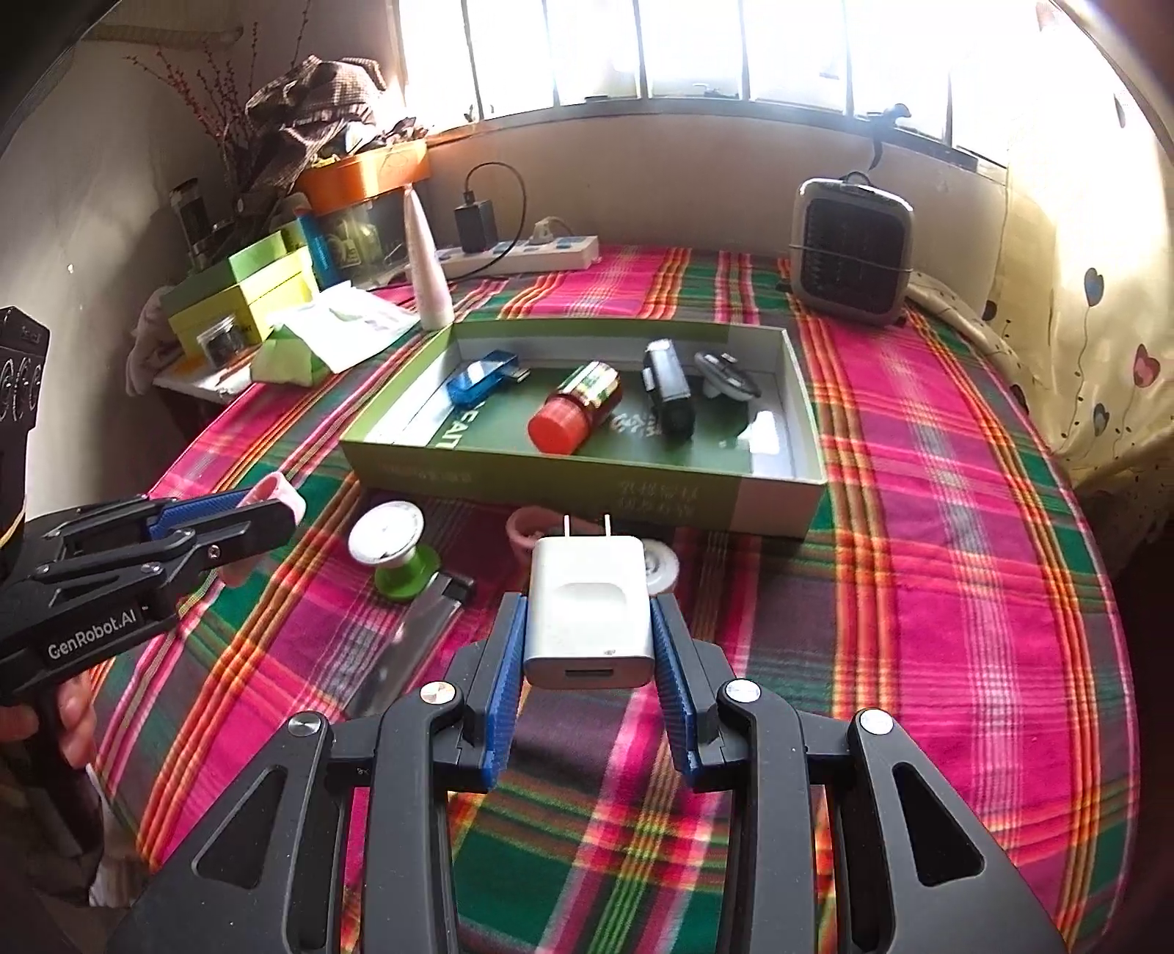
(1) To bring the green box located at <263, 253> to the white charger, should the robot move it toward the left or the right side of the image?
[A] right
[B] left
Solution: A
(2) Toward which side of the frame must the green box located at <263, 253> be moved to get to the power strip? Pick left or right.
[A] right
[B] left
Solution: A
(3) Is the white charger narrow enough to fit between fingers that open to 2 cm?
[A] No
[B] Yes
Solution: A
